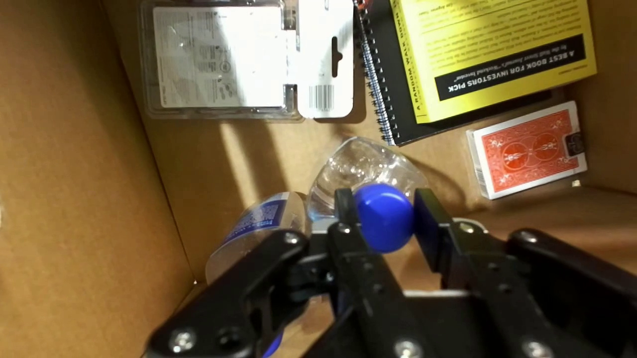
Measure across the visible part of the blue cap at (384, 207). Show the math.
Actual size ≈ 3.1 cm
Edge pixels: (379, 183), (394, 250)
Apparent size = sqrt((394 - 379)^2 + (250 - 183)^2) = 69 px
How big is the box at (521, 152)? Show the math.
Actual size ≈ 9.5 cm
Edge pixels: (474, 166), (581, 136)
Apparent size = sqrt((581 - 474)^2 + (166 - 136)^2) = 111 px
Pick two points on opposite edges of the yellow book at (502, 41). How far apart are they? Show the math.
Actual size ≈ 14.4 cm
Edge pixels: (404, 62), (589, 24)
Apparent size = sqrt((589 - 404)^2 + (62 - 24)^2) = 189 px
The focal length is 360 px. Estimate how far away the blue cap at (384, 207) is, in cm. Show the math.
Distance from the camera = focal length * actual size / apparent size = 360 * 3.1 / 69 = 16.2 cm
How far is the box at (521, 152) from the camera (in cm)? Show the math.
Distance from the camera = focal length * actual size / apparent size = 360 * 9.5 / 111 = 30.8 cm
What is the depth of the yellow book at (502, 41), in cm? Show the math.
Distance from the camera = focal length * actual size / apparent size = 360 * 14.4 / 189 = 27.4 cm
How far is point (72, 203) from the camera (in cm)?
21.5
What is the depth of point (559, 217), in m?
0.29
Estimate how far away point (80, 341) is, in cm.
19.3
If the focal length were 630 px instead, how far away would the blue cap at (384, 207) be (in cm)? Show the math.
Distance from the camera = focal length * actual size / apparent size = 630 * 3.1 / 69 = 28.3 cm
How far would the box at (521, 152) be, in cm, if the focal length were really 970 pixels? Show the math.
Distance from the camera = focal length * actual size / apparent size = 970 * 9.5 / 111 = 83.0 cm
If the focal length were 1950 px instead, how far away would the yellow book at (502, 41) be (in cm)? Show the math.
Distance from the camera = focal length * actual size / apparent size = 1950 * 14.4 / 189 = 148.6 cm
